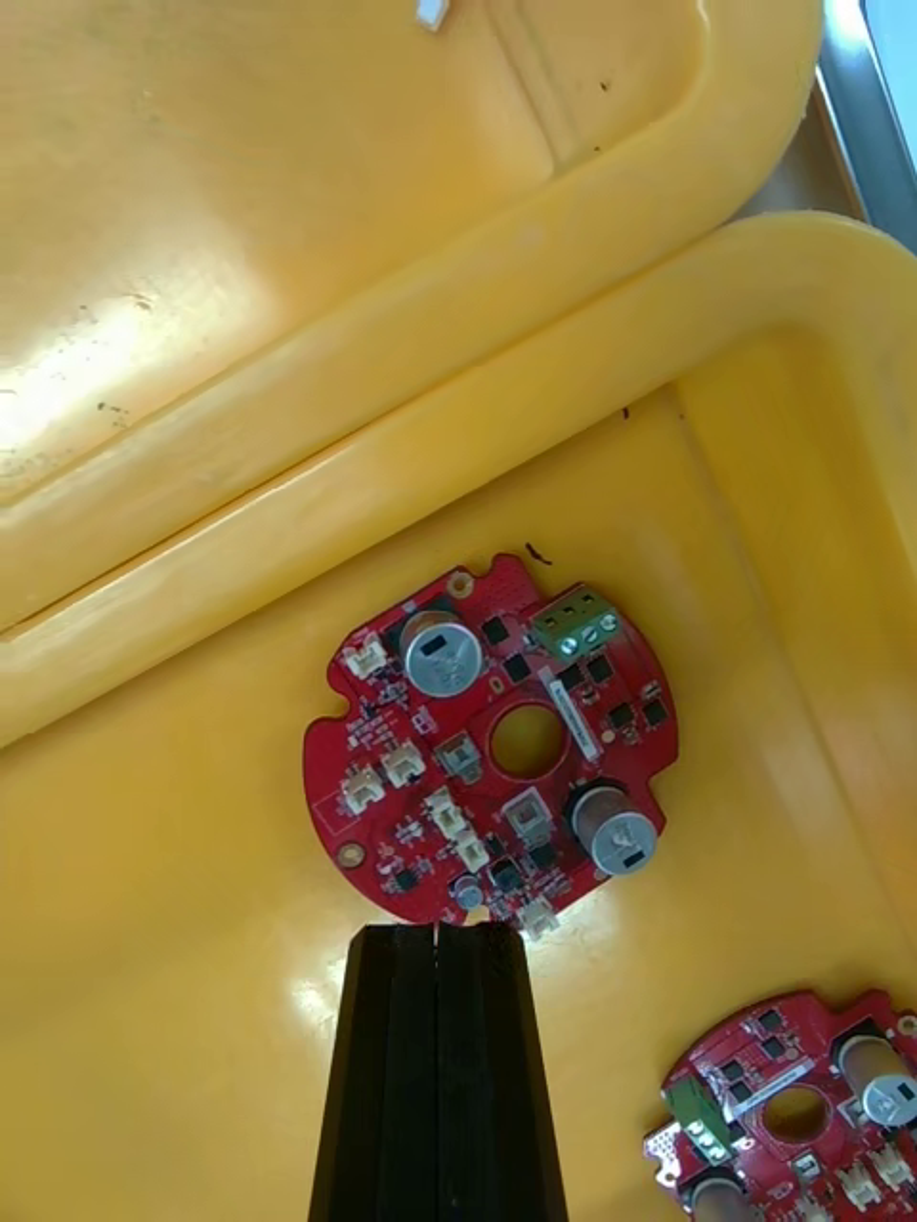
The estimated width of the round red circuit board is nine centimetres.
